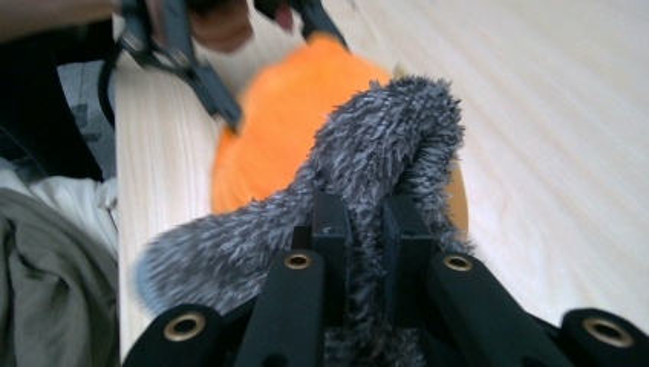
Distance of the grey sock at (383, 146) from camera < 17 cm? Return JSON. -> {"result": true}
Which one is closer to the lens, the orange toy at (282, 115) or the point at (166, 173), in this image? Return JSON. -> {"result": "orange toy at (282, 115)"}
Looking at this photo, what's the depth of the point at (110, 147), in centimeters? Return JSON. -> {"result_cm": 121.7}
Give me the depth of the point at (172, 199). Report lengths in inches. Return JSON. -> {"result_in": 9.4}
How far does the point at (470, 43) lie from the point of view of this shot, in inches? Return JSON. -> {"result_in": 12.5}
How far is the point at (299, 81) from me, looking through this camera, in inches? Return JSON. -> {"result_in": 5.5}
